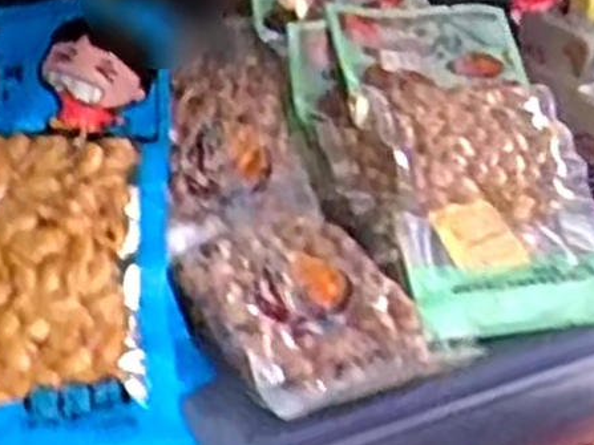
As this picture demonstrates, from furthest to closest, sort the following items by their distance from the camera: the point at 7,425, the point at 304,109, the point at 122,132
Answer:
1. the point at 304,109
2. the point at 122,132
3. the point at 7,425

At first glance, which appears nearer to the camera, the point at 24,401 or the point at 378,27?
the point at 24,401

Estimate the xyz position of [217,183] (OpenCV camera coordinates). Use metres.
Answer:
(-0.037, -0.018, 0.475)

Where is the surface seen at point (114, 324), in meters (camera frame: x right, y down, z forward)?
(-0.072, 0.040, 0.408)

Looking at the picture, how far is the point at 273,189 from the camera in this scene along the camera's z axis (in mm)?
483

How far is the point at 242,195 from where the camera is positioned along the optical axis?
477mm

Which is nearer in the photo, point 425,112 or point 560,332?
point 560,332

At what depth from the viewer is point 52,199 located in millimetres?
430

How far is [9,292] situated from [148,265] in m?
0.058

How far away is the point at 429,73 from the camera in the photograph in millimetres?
516

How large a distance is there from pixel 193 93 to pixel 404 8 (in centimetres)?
12.6

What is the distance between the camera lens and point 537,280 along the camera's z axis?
1.454 feet

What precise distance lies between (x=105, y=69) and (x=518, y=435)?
0.243 meters

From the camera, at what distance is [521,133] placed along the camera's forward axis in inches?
18.71

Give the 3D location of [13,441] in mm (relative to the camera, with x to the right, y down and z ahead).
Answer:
(-98, 76, 361)

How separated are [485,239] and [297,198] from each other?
94mm

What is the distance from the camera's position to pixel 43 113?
1.470 feet

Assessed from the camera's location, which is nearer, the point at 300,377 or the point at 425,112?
the point at 300,377

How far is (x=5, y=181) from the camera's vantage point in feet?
1.416

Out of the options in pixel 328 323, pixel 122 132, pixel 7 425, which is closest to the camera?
pixel 7 425

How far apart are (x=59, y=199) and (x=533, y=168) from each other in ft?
0.698

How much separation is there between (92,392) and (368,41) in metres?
0.230

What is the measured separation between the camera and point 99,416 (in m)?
0.374
